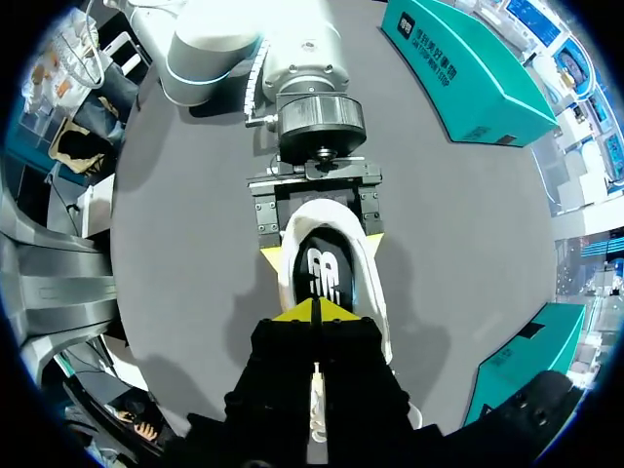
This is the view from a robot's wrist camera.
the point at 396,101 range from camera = 11 in.
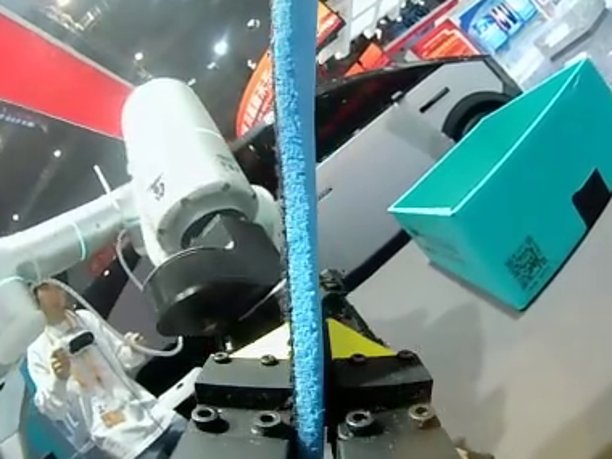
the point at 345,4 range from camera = 235 in.
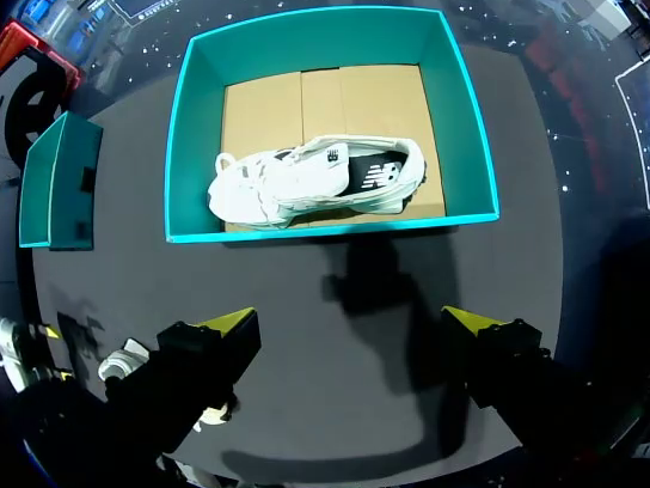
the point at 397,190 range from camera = 10 in.
